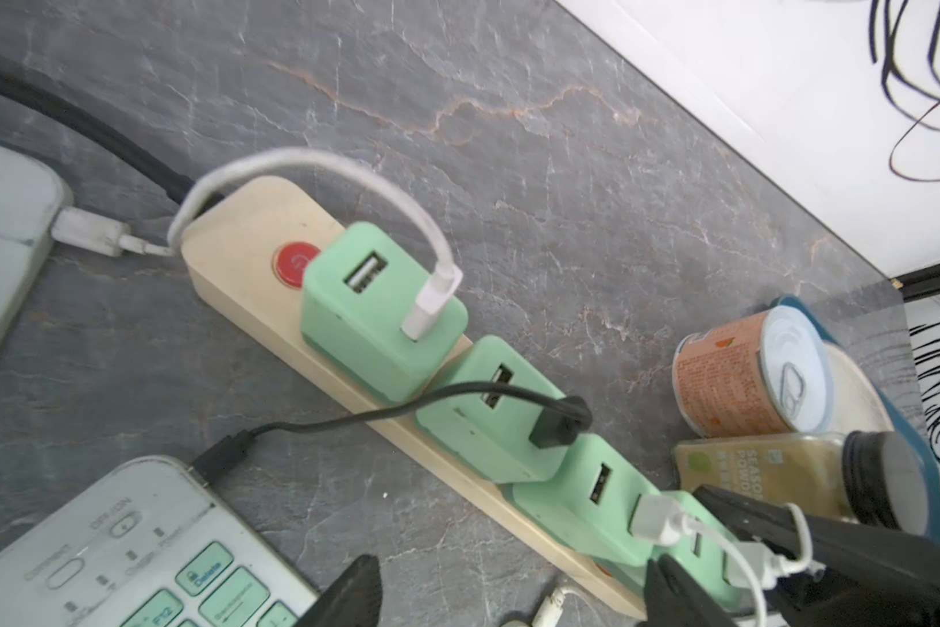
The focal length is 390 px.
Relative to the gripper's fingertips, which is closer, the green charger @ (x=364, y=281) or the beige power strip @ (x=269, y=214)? green charger
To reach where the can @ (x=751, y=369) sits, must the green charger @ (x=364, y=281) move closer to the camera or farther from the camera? farther
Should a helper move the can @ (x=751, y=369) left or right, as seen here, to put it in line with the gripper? left
